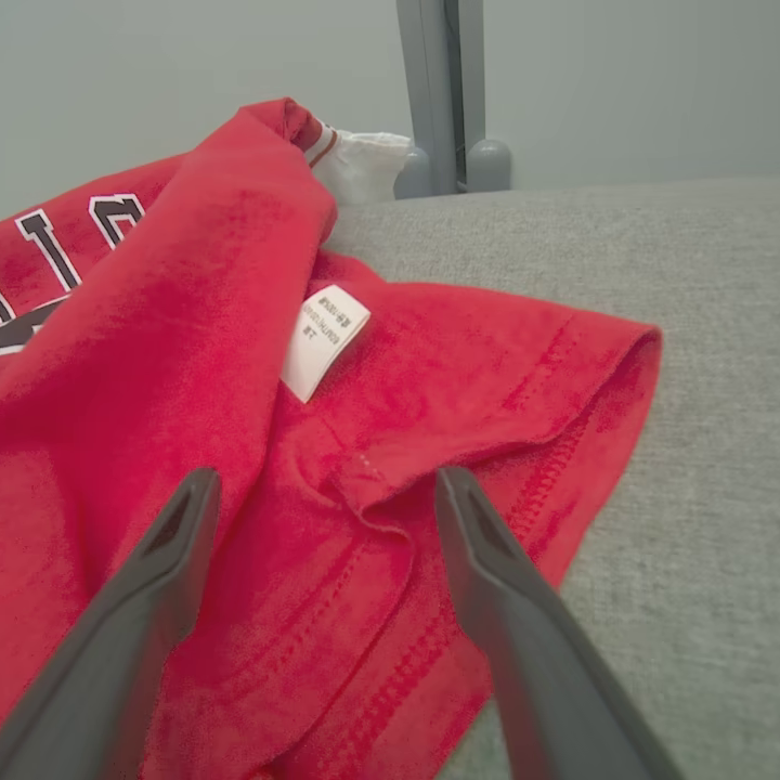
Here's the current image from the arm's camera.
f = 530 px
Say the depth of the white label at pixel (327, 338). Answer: 5.6 inches
